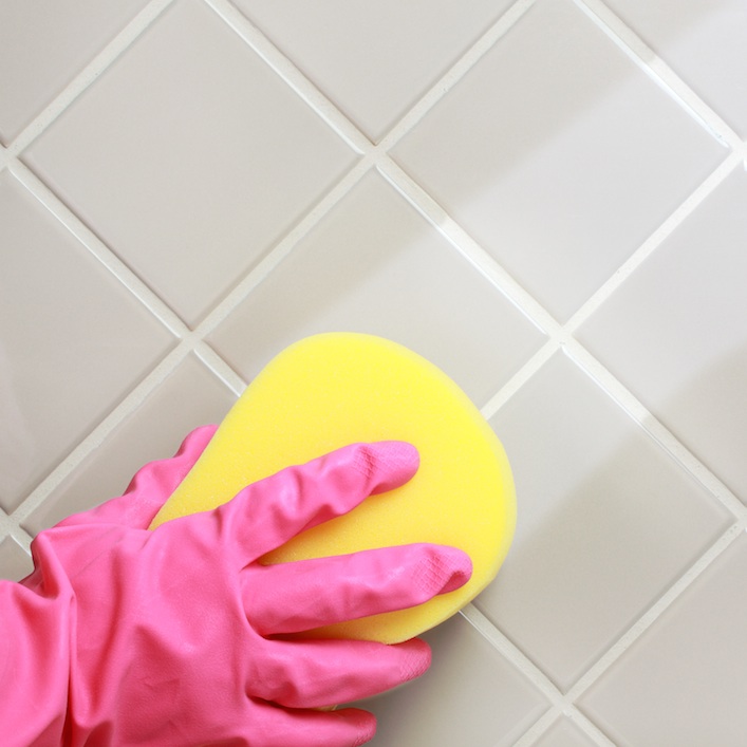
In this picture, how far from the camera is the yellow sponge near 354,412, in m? Maybe 0.491 m.
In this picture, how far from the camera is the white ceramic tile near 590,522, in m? Maybe 0.514 m.
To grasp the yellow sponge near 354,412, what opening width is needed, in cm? About 10.8 cm, judging by the image.
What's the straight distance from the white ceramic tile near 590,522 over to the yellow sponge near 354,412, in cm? It's about 10.2 cm.
